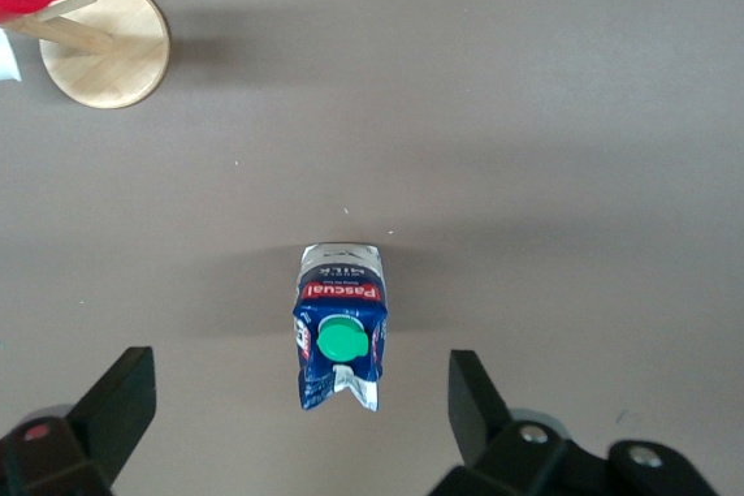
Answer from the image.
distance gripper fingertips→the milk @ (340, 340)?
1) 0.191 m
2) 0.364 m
1

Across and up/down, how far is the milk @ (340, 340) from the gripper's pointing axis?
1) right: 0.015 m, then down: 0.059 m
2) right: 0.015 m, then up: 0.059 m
1

